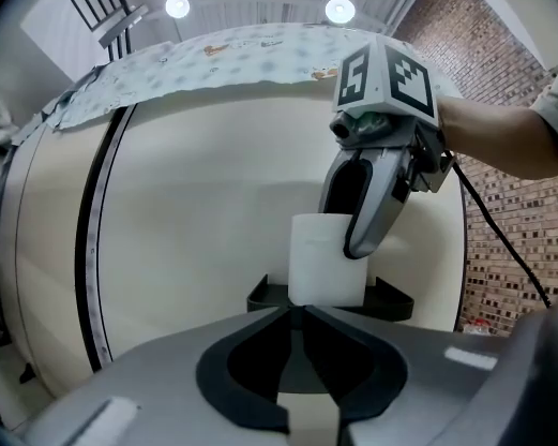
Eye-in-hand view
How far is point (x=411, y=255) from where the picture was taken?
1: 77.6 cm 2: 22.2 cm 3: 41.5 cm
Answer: 2
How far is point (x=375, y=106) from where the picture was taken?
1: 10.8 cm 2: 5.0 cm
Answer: 1
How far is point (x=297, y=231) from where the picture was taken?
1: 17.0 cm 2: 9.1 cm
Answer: 1
